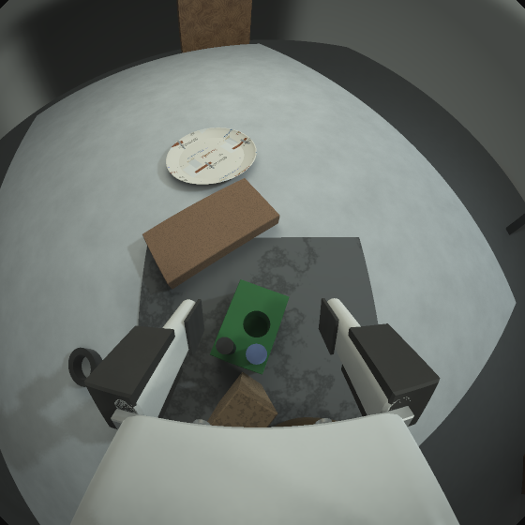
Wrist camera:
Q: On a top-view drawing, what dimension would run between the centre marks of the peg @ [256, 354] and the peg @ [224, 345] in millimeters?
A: 25 mm.
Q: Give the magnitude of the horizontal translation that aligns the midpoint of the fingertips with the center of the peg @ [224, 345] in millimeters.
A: 32 mm.
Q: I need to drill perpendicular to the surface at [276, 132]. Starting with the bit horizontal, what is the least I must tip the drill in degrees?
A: 90°.
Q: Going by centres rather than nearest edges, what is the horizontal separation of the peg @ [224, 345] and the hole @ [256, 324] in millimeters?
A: 35 mm.
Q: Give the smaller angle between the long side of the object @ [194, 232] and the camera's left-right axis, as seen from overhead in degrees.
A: 37°.
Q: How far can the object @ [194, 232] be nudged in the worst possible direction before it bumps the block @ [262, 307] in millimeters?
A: 50 mm.
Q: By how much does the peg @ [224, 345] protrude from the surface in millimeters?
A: 46 mm.
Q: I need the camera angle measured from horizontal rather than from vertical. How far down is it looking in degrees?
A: 66°.
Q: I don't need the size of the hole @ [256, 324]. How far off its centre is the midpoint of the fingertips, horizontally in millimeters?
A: 5 mm.
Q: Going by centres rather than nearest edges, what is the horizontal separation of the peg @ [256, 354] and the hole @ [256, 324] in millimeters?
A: 30 mm.
